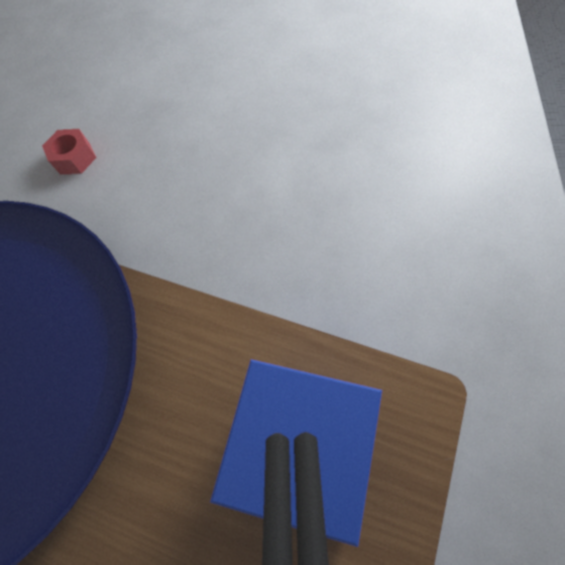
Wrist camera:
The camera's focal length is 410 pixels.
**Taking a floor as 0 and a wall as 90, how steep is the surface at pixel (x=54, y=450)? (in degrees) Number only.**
0

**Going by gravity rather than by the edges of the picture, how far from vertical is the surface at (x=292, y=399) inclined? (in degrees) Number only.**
90

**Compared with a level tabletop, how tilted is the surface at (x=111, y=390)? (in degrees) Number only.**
21

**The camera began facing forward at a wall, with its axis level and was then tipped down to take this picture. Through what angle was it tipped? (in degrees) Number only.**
66

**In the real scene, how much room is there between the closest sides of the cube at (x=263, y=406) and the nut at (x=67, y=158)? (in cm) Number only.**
23

